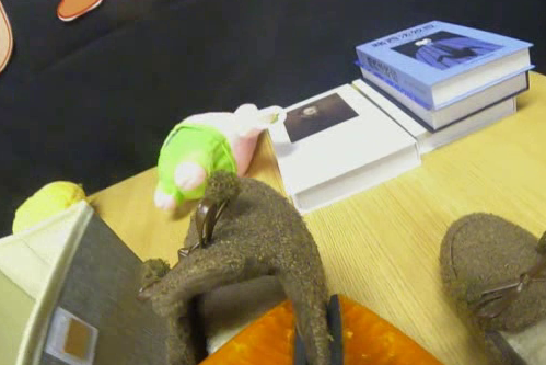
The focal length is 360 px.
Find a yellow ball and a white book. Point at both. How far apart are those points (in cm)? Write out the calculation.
Yellow ball: at (59, 195), depth: about 48.4 cm
White book: at (340, 146), depth: about 44.7 cm
Offset across the image: about 47.2 cm
Depth offset = 48.4 - 44.7 = 3.7 cm
Straight-line distance = sqrt(offset across the image^2 + depth offset^2) = sqrt(47.2^2 + 3.7^2) = 47.3 cm
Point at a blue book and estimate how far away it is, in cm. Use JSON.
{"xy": [438, 60], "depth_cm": 41.6}
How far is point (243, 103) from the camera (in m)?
0.76
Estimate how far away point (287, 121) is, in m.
0.57
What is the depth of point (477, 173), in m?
0.37
